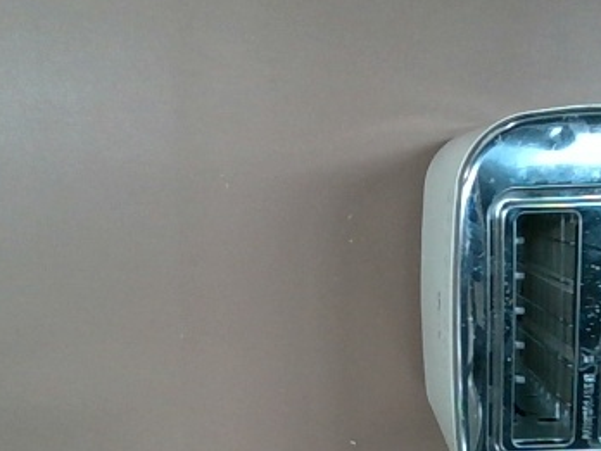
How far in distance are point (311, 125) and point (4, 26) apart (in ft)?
0.859

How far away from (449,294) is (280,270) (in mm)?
199

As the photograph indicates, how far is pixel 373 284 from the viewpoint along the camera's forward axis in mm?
564

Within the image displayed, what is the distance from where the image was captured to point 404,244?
0.561 metres

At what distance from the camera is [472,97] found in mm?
552

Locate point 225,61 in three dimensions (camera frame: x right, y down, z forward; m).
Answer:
(-0.060, -0.131, 0.560)

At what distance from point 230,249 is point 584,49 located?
330 mm

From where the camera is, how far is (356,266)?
0.563 metres

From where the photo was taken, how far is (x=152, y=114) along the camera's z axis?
0.565 meters

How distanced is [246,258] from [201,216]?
2.00 inches

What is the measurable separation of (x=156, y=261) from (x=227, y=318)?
3.03 inches

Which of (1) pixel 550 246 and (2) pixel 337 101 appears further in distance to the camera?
(2) pixel 337 101

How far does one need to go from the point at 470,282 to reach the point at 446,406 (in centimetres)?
9.8

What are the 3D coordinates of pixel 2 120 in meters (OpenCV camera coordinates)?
(-0.246, -0.086, 0.571)

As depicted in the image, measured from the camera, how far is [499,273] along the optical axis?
381 mm

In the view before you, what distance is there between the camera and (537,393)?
40.8 centimetres

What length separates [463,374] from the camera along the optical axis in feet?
1.272

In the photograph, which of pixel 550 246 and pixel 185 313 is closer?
pixel 550 246

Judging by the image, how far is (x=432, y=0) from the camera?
54.9 centimetres

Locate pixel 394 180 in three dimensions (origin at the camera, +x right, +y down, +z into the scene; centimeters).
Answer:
(7.8, -3.6, 55.8)
